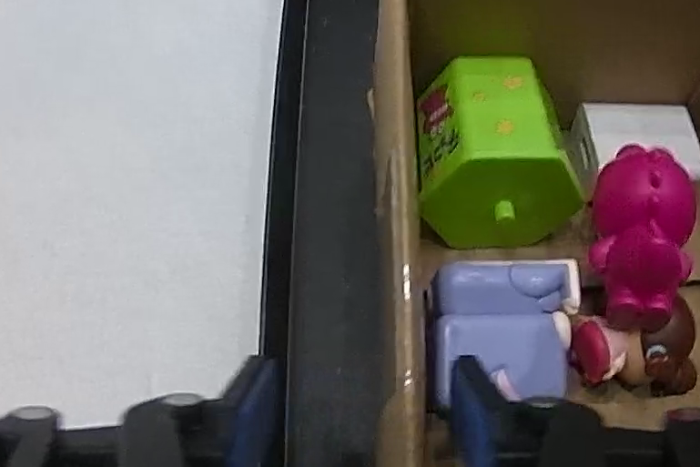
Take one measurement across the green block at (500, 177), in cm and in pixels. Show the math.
Actual span ≈ 6.5 cm
Edges: (497, 57), (503, 247)
Span in pixels = √((503 − 497)² + (247 − 57)²) = 190 px
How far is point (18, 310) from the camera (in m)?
0.255
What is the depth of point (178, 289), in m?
0.257
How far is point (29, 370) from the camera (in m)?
0.243
